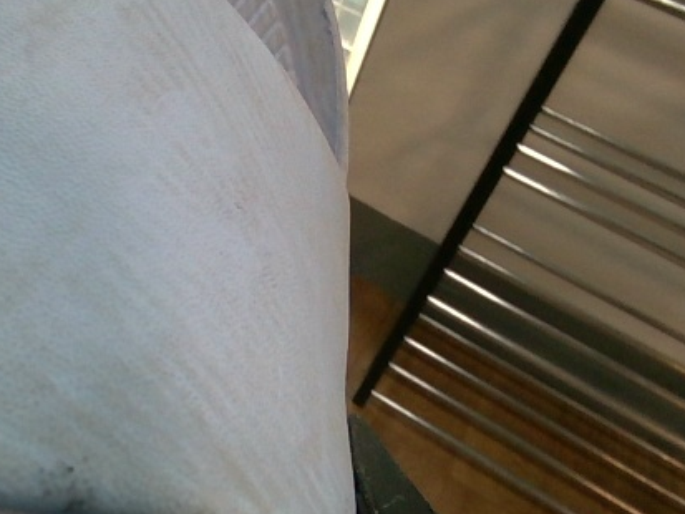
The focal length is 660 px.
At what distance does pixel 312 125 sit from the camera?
108mm

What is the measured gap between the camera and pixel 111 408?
54 mm

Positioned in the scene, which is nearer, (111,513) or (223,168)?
(111,513)

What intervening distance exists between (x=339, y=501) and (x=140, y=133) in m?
0.046

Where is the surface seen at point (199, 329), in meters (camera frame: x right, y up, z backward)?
(-0.013, -0.007, -0.061)

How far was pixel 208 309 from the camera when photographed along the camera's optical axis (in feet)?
0.205

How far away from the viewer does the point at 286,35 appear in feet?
0.395

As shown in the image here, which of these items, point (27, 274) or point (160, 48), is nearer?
point (27, 274)

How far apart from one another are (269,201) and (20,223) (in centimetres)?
2.9

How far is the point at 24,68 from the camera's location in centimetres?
6.9

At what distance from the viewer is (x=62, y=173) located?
63 millimetres

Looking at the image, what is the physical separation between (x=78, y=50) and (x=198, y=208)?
24 millimetres

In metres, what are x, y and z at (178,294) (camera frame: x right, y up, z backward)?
(-0.016, -0.004, -0.061)

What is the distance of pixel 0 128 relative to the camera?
64mm

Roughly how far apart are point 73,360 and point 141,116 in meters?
0.029

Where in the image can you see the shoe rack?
[568,383]

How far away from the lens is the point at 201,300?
0.204ft
